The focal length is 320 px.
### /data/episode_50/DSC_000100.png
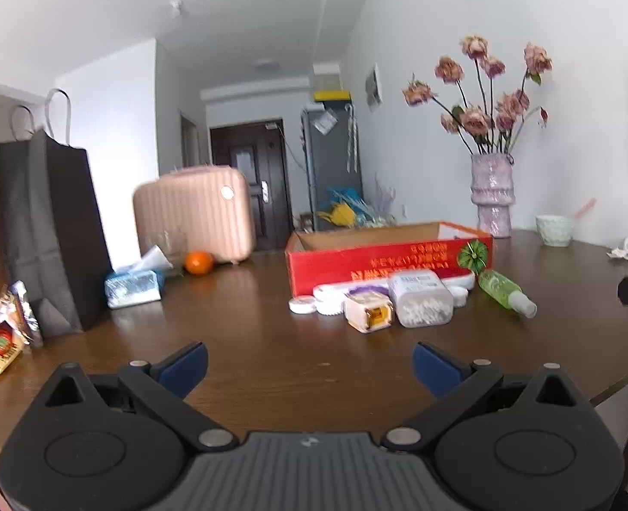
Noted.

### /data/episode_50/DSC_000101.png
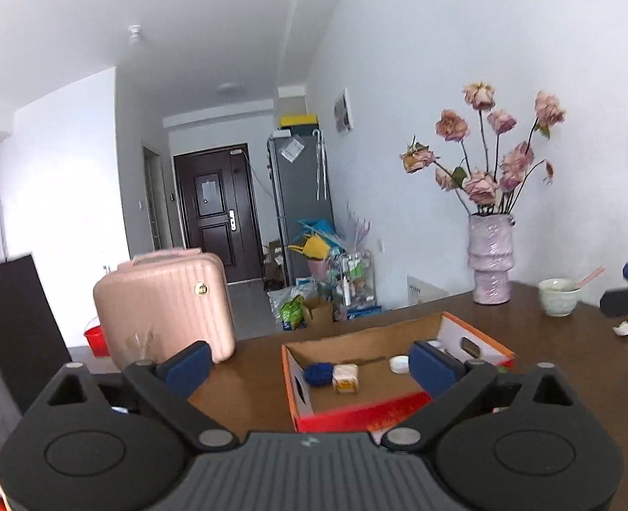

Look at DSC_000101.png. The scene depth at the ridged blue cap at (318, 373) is 0.53 m.
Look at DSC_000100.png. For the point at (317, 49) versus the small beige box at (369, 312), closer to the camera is the small beige box at (369, 312).
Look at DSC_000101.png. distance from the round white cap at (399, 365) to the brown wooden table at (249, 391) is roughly 0.27 m
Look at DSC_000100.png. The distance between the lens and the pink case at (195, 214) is 0.72 m.
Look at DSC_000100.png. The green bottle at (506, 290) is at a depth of 0.33 m.
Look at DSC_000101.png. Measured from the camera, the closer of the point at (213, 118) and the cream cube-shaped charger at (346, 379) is the cream cube-shaped charger at (346, 379).
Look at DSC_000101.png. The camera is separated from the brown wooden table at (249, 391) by 0.53 m.
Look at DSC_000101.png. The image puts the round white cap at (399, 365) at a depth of 0.53 m.
